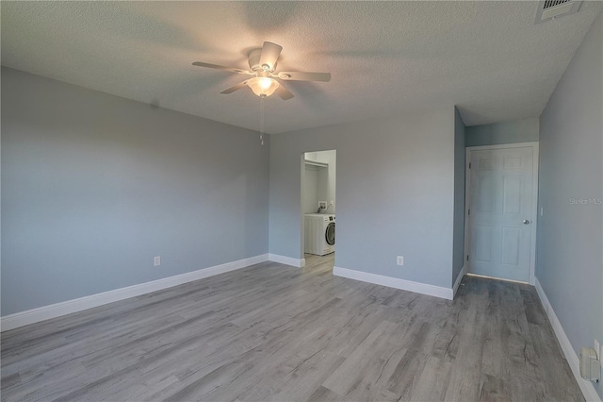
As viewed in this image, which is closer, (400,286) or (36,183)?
(36,183)

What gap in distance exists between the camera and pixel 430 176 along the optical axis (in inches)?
139

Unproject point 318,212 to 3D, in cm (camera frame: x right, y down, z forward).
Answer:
(43, 29, 680)

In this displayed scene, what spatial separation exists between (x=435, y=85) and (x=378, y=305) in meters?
2.47

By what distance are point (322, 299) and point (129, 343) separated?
2.04 m

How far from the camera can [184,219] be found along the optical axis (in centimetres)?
393

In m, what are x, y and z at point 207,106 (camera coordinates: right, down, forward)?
(-1.21, -1.22, 3.55)

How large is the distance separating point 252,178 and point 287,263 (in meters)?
1.67

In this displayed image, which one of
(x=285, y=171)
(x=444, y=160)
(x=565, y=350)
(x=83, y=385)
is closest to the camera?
(x=83, y=385)

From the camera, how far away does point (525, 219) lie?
405cm

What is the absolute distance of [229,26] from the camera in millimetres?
1832

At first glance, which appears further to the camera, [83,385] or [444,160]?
[444,160]

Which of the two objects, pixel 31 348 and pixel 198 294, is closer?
pixel 31 348

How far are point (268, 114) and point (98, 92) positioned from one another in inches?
78.2

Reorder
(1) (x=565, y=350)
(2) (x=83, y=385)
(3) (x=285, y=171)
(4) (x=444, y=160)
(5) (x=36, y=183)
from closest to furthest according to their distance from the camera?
1. (2) (x=83, y=385)
2. (1) (x=565, y=350)
3. (5) (x=36, y=183)
4. (4) (x=444, y=160)
5. (3) (x=285, y=171)

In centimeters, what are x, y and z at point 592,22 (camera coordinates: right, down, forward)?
(181, -111, 171)

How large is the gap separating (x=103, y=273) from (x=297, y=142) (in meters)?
3.37

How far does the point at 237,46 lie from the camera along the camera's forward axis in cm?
207

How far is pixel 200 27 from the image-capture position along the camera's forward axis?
185 centimetres

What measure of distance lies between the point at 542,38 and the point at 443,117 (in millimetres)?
1528

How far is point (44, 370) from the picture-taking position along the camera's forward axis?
6.61 feet

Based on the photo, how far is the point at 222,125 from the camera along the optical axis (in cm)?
441

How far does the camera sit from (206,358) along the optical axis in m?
2.19
